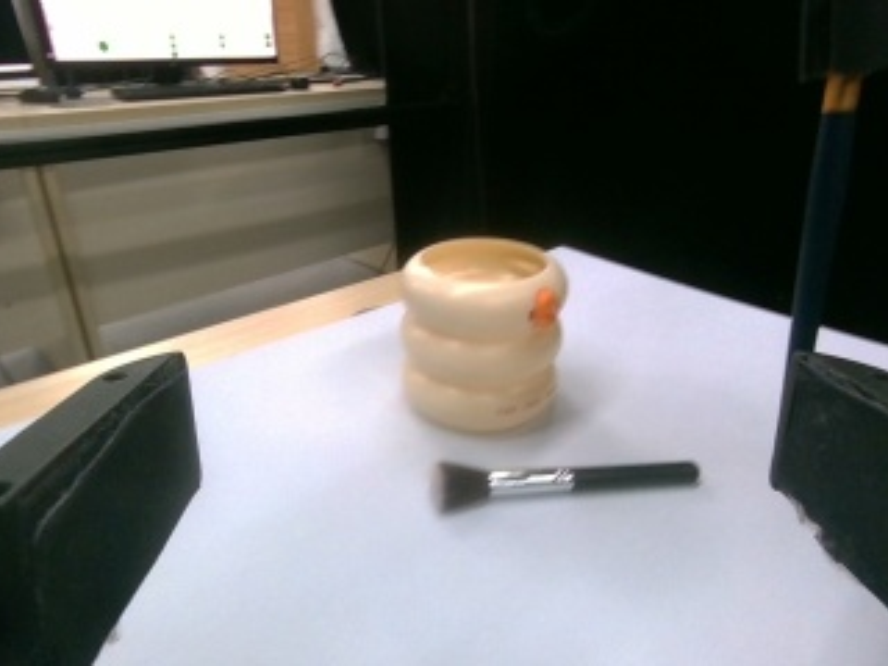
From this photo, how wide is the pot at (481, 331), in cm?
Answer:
9.6 cm
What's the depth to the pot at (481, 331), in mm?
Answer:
337 mm
